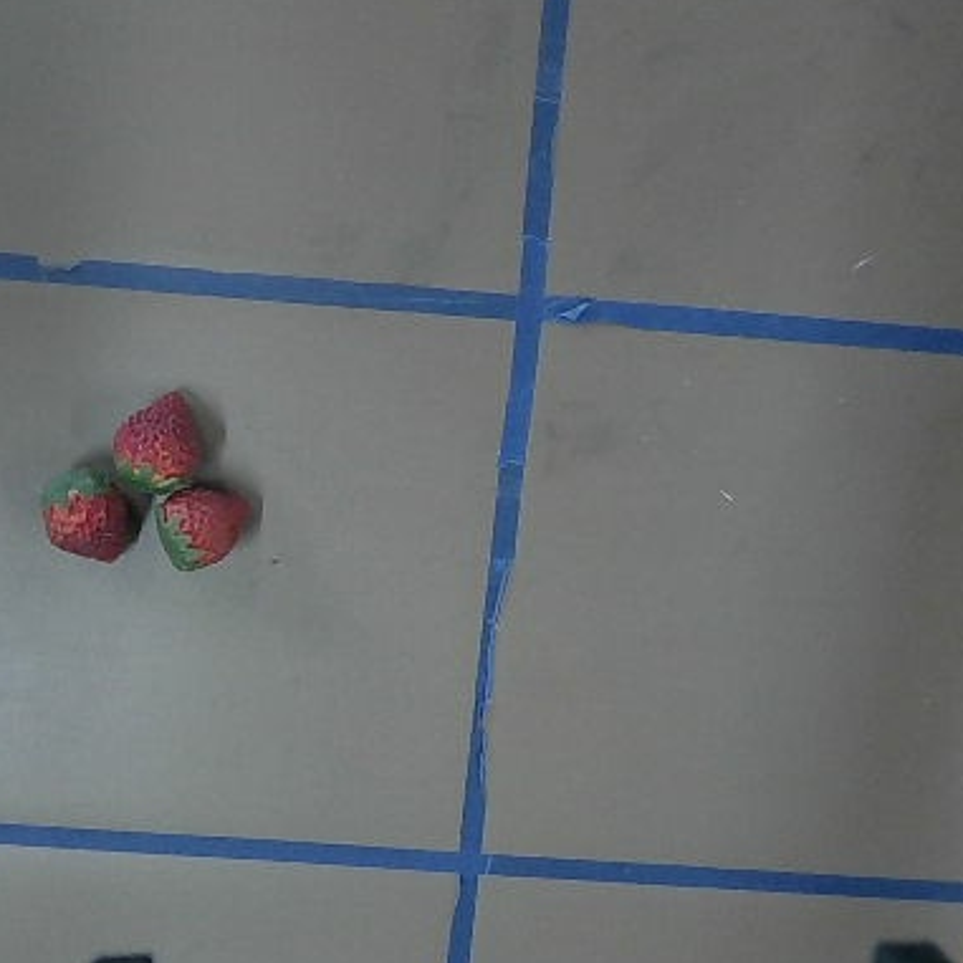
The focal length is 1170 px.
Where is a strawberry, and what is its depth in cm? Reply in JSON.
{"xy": [92, 519], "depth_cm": 44.5}
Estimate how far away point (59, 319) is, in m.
0.45
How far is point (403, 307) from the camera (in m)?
0.46
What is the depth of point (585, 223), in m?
0.45
